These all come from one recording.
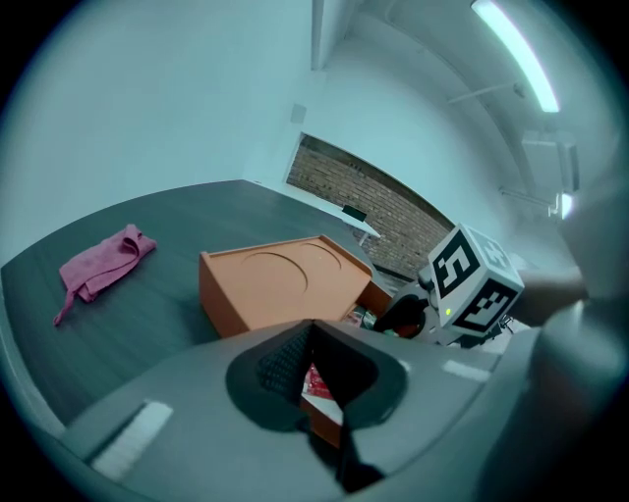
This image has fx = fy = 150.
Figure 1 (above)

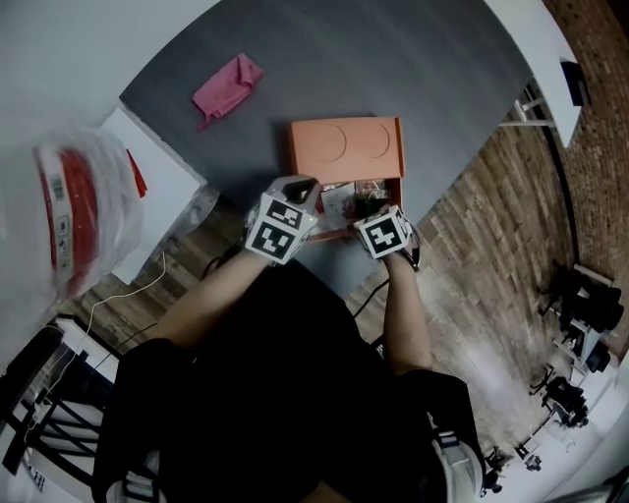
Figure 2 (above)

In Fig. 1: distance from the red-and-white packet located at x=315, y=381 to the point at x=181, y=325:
16 centimeters
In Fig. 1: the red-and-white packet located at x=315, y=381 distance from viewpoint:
11 centimeters
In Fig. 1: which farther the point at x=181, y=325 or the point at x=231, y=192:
The point at x=231, y=192
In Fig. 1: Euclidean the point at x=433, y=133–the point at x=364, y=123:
91 centimeters
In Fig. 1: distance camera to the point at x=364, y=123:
129 centimeters
